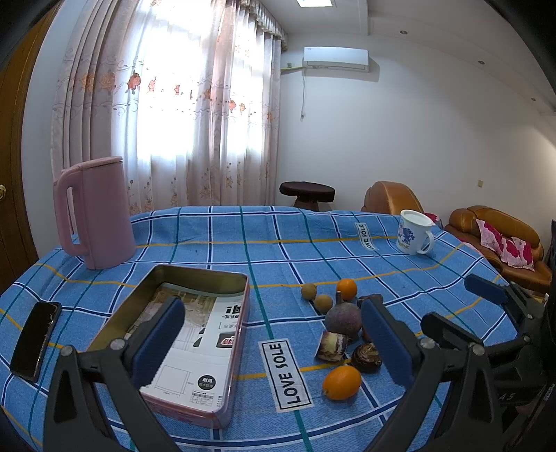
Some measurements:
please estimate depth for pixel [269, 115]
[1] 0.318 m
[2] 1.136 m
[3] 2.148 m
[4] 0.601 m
[3] 2.148 m
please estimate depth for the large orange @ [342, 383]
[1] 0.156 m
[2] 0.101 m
[1] 0.156 m
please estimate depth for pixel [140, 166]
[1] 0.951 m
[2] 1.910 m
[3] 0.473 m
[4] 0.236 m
[1] 0.951 m
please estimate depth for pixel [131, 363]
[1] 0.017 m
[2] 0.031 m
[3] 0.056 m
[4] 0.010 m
[3] 0.056 m
